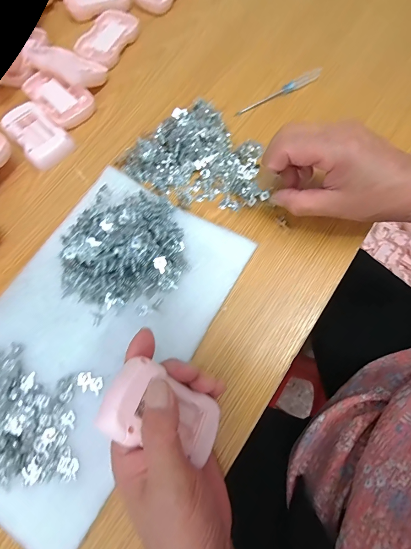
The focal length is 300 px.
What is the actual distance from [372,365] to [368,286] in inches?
8.45

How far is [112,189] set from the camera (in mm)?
320

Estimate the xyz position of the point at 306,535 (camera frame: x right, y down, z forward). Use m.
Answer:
(0.122, 0.315, 0.362)

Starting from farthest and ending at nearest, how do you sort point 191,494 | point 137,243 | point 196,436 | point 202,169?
point 202,169, point 137,243, point 196,436, point 191,494

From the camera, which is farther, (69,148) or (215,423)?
(69,148)

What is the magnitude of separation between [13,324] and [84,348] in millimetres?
74

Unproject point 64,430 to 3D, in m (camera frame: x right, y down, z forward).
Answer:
(-0.119, 0.132, 0.253)

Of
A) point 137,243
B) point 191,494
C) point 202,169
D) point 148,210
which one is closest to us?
point 191,494

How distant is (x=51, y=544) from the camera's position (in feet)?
0.748

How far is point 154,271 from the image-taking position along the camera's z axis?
28.3 cm

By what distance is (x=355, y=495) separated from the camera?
0.811 ft

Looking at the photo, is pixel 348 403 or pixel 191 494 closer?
pixel 191 494

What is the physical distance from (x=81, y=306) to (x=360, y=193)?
0.865ft

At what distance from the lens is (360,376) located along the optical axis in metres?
0.363

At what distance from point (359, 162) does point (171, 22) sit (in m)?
0.371

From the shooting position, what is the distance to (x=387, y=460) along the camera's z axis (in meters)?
0.246

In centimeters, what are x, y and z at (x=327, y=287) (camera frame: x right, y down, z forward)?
(12.0, 1.2, 29.4)

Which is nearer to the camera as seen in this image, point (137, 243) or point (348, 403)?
point (137, 243)

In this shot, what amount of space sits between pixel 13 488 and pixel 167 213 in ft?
0.876

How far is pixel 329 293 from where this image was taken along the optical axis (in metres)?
0.292

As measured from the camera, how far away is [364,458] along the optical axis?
267 millimetres

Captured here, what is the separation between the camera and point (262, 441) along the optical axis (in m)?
0.419

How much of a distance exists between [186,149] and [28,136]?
18.4 cm
